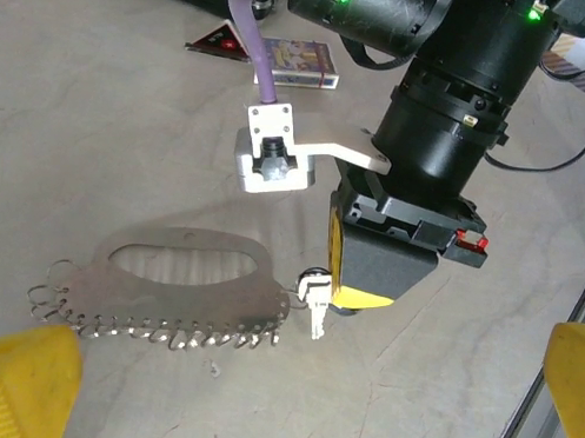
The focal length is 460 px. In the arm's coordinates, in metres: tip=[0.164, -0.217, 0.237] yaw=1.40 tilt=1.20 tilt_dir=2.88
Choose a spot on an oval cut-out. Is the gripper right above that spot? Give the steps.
Oval cut-out: pixel (179, 280)
Going straight down, the gripper lands: below the image
Offset right in the image ≈ -0.042 m
Offset up in the image ≈ 0.129 m
Image right, in the arm's axes = (cos(yaw), sin(yaw)) = (cos(1.40), sin(1.40)) = (0.170, 0.985)
Image up, in the arm's axes = (-sin(yaw), cos(yaw)) = (-0.985, 0.170)
Move = offset right × image right + offset up × image up = -0.042 × (0.170, 0.985) + 0.129 × (-0.985, 0.170) = (-0.134, -0.019) m
Target = tip + move = (0.164, -0.217) + (-0.134, -0.019) = (0.030, -0.236) m
Distance to move = √((-0.134)² + (-0.019)²) = 0.135 m
Lined up (within 0.02 m)? 0.135 ≥ 0.02, so no
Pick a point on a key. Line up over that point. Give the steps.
Key: pixel (318, 310)
Going straight down, the gripper lands: below the image
Offset right in the image ≈ 0.048 m
Offset up in the image ≈ 0.096 m
Image right, in the arm's axes = (cos(yaw), sin(yaw)) = (cos(1.40), sin(1.40)) = (0.170, 0.985)
Image up, in the arm's axes = (-sin(yaw), cos(yaw)) = (-0.985, 0.170)
Move = offset right × image right + offset up × image up = 0.048 × (0.170, 0.985) + 0.096 × (-0.985, 0.170) = (-0.086, 0.064) m
Target = tip + move = (0.164, -0.217) + (-0.086, 0.064) = (0.078, -0.153) m
Distance to move = √((-0.086)² + 0.064²) = 0.107 m
Lined up already (within 0.02 m)? 0.107 ≥ 0.02, so no
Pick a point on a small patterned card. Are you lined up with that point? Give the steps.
Small patterned card: pixel (296, 64)
Going straight down, the gripper lands: below the image
Offset right in the image ≈ 0.033 m
Offset up in the image ≈ 0.373 m
Image right, in the arm's axes = (cos(yaw), sin(yaw)) = (cos(1.40), sin(1.40)) = (0.170, 0.985)
Image up, in the arm's axes = (-sin(yaw), cos(yaw)) = (-0.985, 0.170)
Move = offset right × image right + offset up × image up = 0.033 × (0.170, 0.985) + 0.373 × (-0.985, 0.170) = (-0.362, 0.096) m
Target = tip + move = (0.164, -0.217) + (-0.362, 0.096) = (-0.198, -0.121) m
Distance to move = √((-0.362)² + 0.096²) = 0.375 m
Lined up (within 0.02 m)? 0.375 ≥ 0.02, so no
